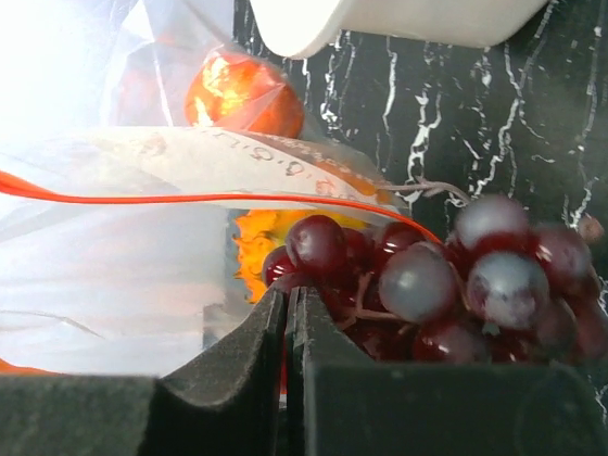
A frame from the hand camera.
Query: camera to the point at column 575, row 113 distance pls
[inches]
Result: 9.8 in
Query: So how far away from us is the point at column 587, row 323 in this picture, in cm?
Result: 15.2 cm
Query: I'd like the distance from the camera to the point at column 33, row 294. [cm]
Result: 18.1 cm
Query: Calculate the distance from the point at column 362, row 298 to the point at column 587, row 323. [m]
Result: 0.076 m
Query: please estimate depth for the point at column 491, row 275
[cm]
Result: 14.4 cm
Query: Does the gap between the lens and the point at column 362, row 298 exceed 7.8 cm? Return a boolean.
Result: true
